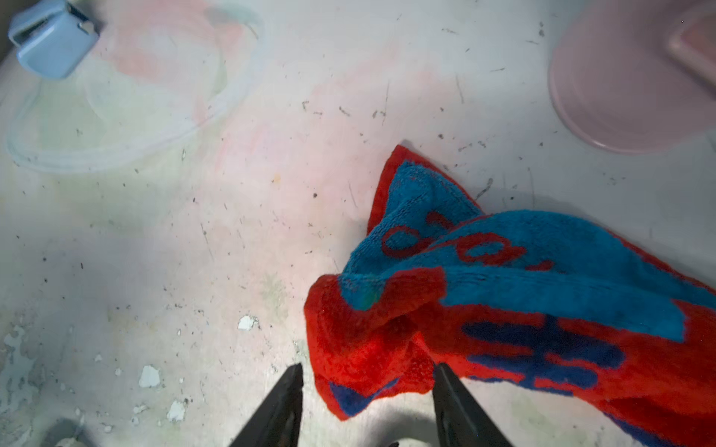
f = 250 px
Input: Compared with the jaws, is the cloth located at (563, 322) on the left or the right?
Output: Looks like right.
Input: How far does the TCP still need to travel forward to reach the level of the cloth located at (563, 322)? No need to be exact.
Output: Approx. 2 cm.
